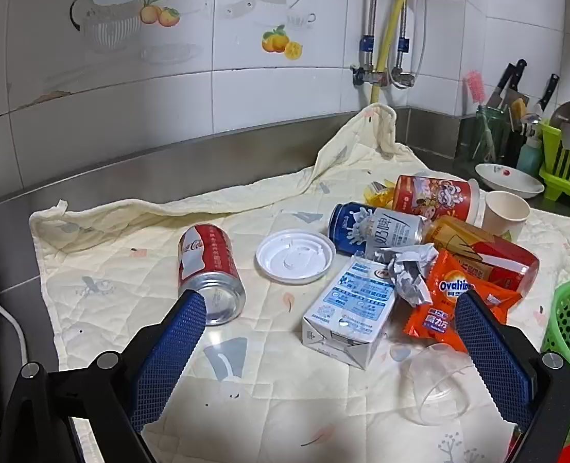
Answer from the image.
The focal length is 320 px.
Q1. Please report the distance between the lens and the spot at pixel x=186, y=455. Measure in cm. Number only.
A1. 18.6

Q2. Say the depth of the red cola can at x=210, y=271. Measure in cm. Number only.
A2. 27.8

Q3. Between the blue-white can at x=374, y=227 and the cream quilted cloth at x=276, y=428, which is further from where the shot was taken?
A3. blue-white can

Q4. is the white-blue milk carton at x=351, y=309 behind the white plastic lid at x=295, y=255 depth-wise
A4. Nope.

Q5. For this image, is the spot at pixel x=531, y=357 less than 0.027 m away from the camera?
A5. Nope.

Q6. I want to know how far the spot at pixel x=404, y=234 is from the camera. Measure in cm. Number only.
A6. 34.7

